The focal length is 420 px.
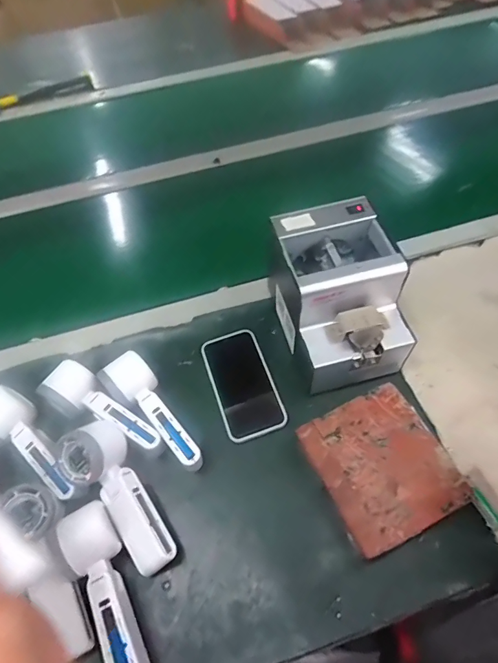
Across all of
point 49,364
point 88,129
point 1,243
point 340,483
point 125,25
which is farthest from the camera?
point 125,25

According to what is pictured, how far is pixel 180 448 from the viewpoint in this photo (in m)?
0.459

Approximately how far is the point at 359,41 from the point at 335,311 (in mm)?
1047

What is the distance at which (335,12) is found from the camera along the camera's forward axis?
3.528 ft

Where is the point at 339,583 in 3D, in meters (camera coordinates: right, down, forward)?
(0.090, 0.251, 0.415)

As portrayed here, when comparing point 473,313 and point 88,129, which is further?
point 88,129

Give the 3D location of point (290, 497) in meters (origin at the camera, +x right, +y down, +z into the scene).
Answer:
(0.045, 0.184, 0.459)

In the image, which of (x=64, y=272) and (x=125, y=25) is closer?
(x=64, y=272)

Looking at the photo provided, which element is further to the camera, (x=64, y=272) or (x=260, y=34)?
(x=260, y=34)

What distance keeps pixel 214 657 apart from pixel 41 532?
0.203m

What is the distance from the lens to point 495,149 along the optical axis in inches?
46.55

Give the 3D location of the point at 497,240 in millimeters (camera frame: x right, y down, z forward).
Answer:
(377, -138, 632)

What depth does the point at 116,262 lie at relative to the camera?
92.1 cm

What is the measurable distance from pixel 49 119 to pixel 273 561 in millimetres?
1072

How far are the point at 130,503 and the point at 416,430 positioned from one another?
1.022 ft

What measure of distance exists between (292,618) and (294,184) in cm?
81.8

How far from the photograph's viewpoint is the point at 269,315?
1.929ft

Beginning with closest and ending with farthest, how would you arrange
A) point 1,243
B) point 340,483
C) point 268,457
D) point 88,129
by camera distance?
point 340,483 < point 268,457 < point 1,243 < point 88,129

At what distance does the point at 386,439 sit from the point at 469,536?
0.124 metres

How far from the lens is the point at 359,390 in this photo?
1.728ft

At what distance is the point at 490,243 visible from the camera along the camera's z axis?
629 millimetres

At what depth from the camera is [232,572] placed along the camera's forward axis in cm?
42.6

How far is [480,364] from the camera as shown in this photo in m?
0.533
